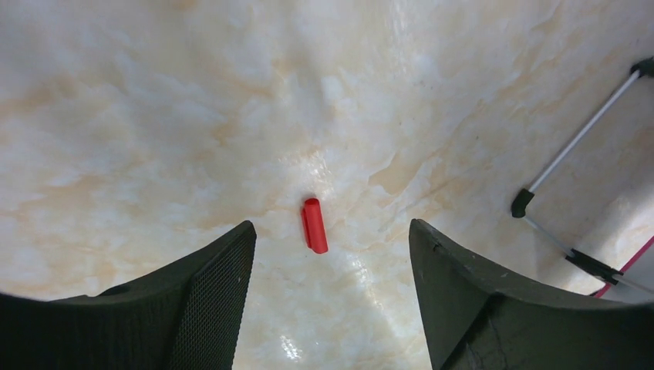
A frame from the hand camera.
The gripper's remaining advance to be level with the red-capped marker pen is 0.05 metres.
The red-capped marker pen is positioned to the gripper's left.
